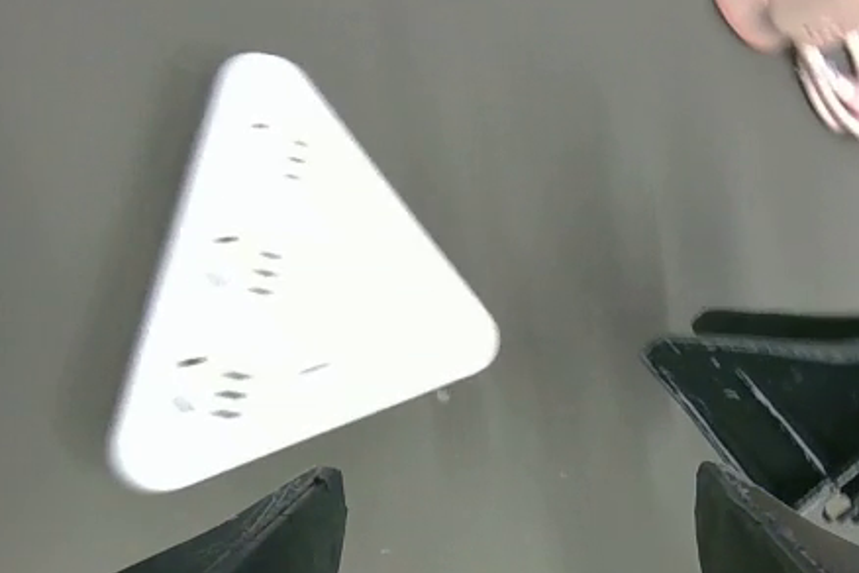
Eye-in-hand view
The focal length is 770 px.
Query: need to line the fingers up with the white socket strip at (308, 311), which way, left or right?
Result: Looks like left.
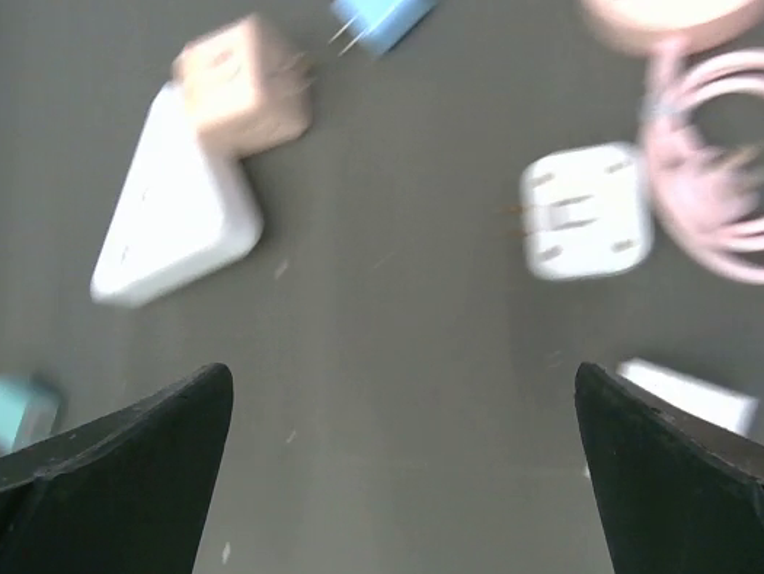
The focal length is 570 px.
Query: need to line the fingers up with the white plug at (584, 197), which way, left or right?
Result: Looks like right.
